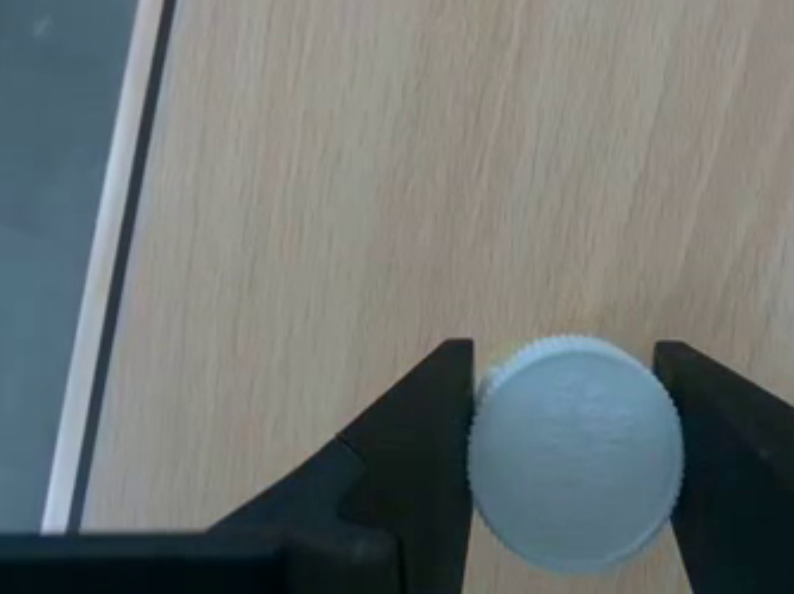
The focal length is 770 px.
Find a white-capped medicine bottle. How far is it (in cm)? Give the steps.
Position in the image: (574, 452)
Opposite edges: (564, 572), (587, 338)
Span in pixels = √((587 - 564)² + (572 - 338)²) = 235 px
Physical span ≈ 2.7 cm
Distance = focal length · physical span / span in pixels = 770 · 2.7 / 235 = 8.8 cm
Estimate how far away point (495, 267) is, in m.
0.159
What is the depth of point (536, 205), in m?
0.159
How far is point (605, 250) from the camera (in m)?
0.156
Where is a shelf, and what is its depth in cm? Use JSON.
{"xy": [681, 91], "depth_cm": 15.5}
